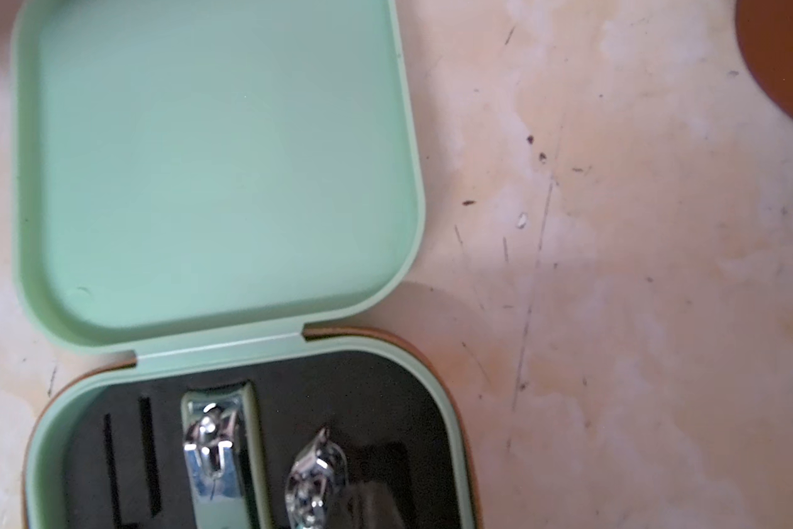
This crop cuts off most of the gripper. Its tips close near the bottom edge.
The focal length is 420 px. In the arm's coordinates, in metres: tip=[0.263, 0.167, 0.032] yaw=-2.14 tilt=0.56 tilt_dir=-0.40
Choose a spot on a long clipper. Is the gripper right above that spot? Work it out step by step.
Long clipper: pixel (229, 500)
Where the gripper would land: (363, 486)
Offset right in the image ~ -0.034 m
Offset up in the image ~ 0.000 m
Image right, in the arm's axes = (cos(yaw), sin(yaw)) = (cos(-2.14), sin(-2.14)) = (-0.539, -0.842)
Image up, in the arm's axes = (-sin(yaw), cos(yaw)) = (0.842, -0.539)
Move = offset right * image right + offset up * image up = -0.034 * (-0.539, -0.842) + 0.000 * (0.842, -0.539) = (0.018, 0.029) m
Target = tip + move = (0.263, 0.167) + (0.018, 0.029) = (0.281, 0.196) m
Distance to move = sqrt(0.018**2 + 0.029**2) = 0.034 m
Lined up (within 0.02 m)? 0.034 >= 0.02, so no
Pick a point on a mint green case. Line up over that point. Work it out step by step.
Mint green case: pixel (219, 126)
Where the gripper would land: (363, 486)
Offset right in the image ~ -0.043 m
Offset up in the image ~ 0.096 m
Image right, in the arm's axes = (cos(yaw), sin(yaw)) = (cos(-2.14), sin(-2.14)) = (-0.539, -0.842)
Image up, in the arm's axes = (-sin(yaw), cos(yaw)) = (0.842, -0.539)
Move = offset right * image right + offset up * image up = -0.043 * (-0.539, -0.842) + 0.096 * (0.842, -0.539) = (0.104, -0.016) m
Target = tip + move = (0.263, 0.167) + (0.104, -0.016) = (0.367, 0.151) m
Distance to move = sqrt(0.104**2 + (-0.016)**2) = 0.105 m
Lined up before the move (within 0.02 m)? 0.105 >= 0.02, so no
